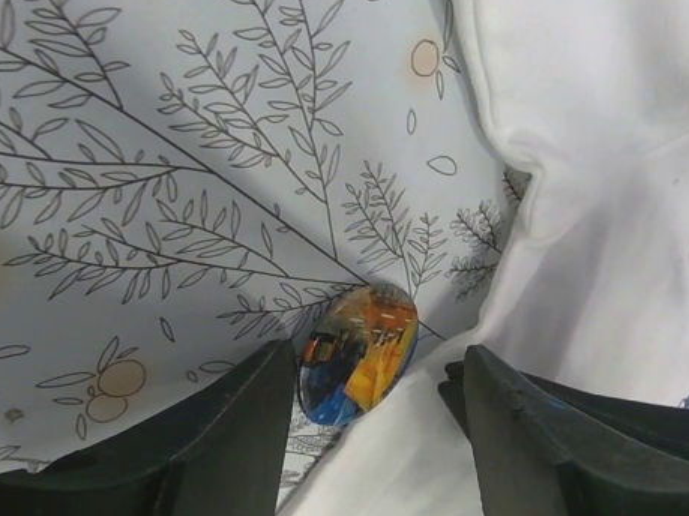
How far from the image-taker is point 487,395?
0.378 ft

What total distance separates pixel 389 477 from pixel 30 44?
0.173 m

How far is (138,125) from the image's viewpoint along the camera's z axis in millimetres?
107

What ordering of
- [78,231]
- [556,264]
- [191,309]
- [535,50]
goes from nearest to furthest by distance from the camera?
1. [78,231]
2. [191,309]
3. [535,50]
4. [556,264]

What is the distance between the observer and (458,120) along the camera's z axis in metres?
0.149

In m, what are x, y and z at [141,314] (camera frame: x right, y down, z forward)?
(-0.042, 0.012, 0.124)

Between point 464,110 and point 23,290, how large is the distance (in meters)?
0.106

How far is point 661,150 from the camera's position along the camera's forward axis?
0.213 m

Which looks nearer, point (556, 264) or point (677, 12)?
point (677, 12)

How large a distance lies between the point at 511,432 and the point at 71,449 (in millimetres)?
94

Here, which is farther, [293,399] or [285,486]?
[285,486]

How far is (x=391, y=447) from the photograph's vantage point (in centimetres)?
19.9

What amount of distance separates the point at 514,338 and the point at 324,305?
0.306 ft

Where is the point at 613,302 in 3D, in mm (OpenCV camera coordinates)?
(118, 19, 249)

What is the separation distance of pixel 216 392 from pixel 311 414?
55 millimetres

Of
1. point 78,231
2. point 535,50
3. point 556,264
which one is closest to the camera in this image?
point 78,231

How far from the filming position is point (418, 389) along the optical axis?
0.192 m

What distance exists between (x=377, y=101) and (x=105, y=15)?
0.058m

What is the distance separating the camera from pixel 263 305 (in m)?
0.141

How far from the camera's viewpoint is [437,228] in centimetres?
16.3

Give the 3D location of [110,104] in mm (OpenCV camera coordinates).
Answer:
(-39, -26, 103)

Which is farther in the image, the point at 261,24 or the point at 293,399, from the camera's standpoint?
the point at 293,399

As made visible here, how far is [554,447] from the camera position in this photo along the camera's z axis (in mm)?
79
